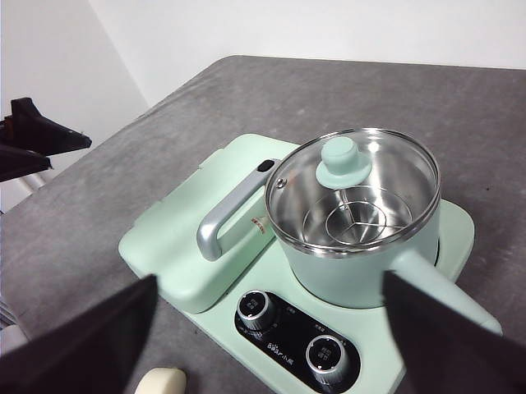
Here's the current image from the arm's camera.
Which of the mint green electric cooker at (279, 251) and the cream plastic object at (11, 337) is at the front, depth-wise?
the mint green electric cooker

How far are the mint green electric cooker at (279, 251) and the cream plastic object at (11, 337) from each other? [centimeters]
42 centimetres

